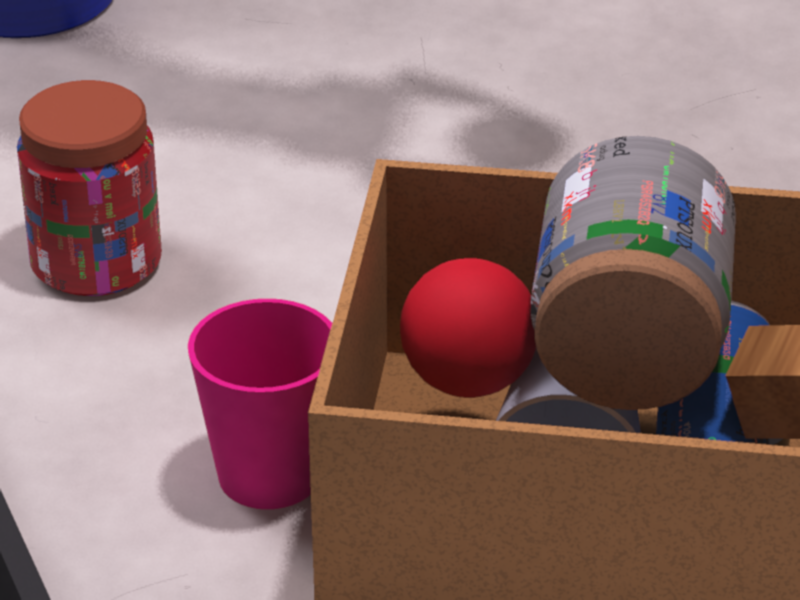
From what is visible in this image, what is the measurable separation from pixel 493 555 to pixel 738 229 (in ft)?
0.735

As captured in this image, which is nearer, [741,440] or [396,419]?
[396,419]

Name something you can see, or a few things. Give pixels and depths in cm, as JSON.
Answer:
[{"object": "jar", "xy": [634, 273], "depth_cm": 107.4}]

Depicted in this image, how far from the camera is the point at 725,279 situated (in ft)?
3.623

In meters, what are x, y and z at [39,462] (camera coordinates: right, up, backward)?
(-0.179, -0.081, -1.226)

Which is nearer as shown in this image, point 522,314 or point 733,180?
point 522,314

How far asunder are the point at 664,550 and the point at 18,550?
28.2 cm

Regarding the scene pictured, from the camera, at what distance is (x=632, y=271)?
3.523 feet

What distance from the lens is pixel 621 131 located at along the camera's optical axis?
146.6 centimetres

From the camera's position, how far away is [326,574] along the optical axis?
3.688ft

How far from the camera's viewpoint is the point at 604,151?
3.751 feet

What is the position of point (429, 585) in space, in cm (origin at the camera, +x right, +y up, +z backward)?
(1.3, -12.9, -111.9)

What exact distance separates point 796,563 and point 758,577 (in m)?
0.019

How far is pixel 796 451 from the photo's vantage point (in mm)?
1047

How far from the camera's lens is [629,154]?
1135mm

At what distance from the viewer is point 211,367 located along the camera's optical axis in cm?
119.3

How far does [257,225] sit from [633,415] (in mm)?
310

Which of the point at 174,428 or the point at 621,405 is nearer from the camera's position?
the point at 621,405
